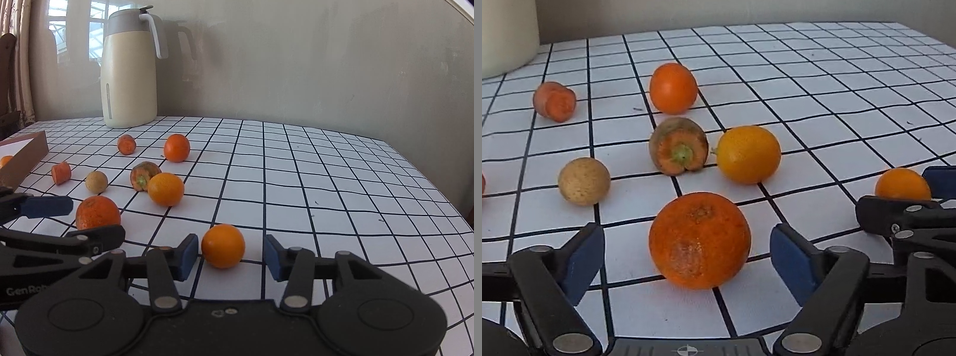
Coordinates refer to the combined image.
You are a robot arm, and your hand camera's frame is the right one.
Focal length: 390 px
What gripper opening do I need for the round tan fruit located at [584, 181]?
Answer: approximately 3.0 centimeters
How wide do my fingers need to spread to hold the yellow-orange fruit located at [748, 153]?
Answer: approximately 3.8 centimeters
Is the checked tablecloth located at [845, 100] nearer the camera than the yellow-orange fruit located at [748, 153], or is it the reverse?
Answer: the yellow-orange fruit
